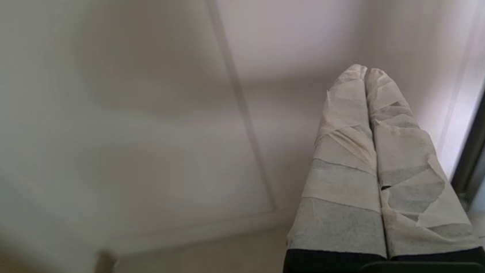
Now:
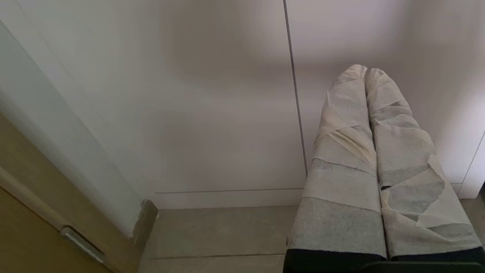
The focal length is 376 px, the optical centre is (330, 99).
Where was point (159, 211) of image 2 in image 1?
[118, 258]
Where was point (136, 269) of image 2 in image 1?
out of view
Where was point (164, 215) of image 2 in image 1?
[124, 262]
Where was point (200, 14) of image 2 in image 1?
[126, 52]
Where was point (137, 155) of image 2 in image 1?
[81, 206]
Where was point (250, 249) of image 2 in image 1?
out of view
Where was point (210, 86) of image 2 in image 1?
[151, 124]
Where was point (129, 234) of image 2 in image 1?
out of view
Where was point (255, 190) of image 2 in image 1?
[219, 222]
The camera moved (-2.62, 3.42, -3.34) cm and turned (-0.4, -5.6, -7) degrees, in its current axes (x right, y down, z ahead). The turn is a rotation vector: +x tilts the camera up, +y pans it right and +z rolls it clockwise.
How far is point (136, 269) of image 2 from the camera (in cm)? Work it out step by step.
Same point in image 1: out of view, so can't triangulate
Estimated depth ≈ 107.3 cm
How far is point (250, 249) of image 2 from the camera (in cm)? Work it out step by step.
Same point in image 1: out of view, so can't triangulate
Estimated depth ≈ 112.1 cm
